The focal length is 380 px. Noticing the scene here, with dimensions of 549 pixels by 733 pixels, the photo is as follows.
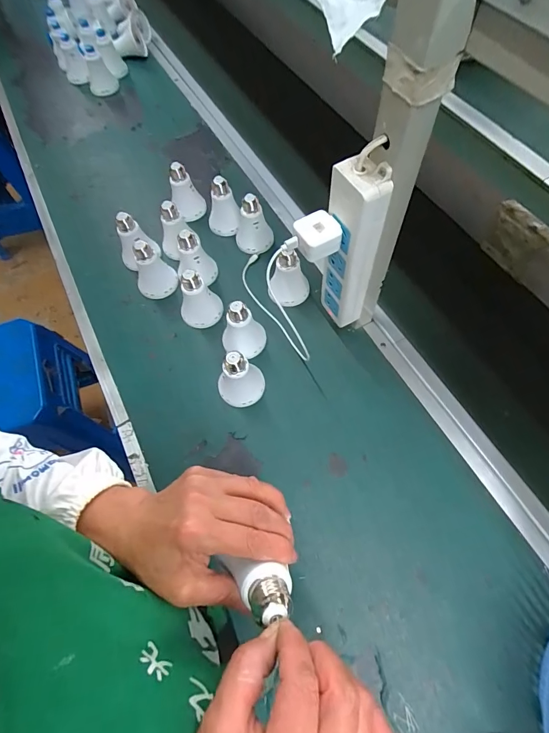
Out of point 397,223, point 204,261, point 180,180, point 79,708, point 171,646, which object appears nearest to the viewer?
point 79,708

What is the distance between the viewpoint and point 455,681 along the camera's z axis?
390mm

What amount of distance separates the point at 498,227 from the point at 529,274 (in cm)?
8.7

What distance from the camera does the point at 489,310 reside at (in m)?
0.60

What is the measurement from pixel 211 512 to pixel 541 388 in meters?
0.57

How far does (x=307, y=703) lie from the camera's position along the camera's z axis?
6.90 inches

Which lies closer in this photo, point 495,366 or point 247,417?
point 247,417

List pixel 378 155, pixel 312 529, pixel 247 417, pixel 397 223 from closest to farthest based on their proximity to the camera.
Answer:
1. pixel 378 155
2. pixel 397 223
3. pixel 312 529
4. pixel 247 417

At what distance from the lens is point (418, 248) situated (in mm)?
572

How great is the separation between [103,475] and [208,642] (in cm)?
15.0

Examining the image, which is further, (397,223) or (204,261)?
(204,261)

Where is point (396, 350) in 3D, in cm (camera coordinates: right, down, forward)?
(18.1, -2.4, 56.1)

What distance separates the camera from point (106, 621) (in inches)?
8.33

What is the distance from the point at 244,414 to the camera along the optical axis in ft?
1.72

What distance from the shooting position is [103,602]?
0.712ft

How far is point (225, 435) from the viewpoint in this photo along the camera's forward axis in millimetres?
509

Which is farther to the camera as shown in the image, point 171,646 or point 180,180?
point 180,180

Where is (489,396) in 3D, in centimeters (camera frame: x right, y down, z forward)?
(35.0, 4.8, 61.5)

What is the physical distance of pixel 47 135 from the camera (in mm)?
859

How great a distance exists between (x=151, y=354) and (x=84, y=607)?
1.371 ft

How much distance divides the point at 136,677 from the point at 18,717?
0.224ft

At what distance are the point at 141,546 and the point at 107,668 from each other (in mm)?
71

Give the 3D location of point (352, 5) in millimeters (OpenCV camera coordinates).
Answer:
(61, -284, 297)
